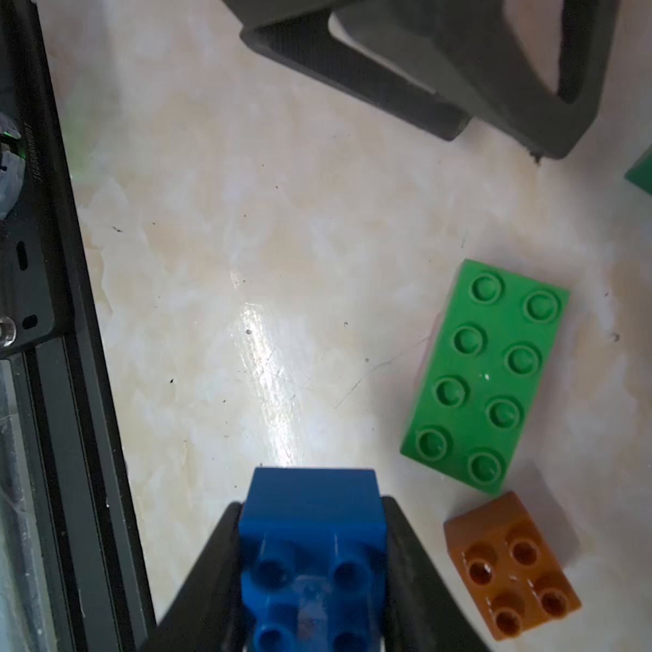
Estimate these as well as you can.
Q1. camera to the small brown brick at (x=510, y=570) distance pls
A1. 13 cm.

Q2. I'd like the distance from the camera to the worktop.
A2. 18 cm.

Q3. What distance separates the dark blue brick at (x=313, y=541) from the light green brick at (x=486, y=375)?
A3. 8 cm.

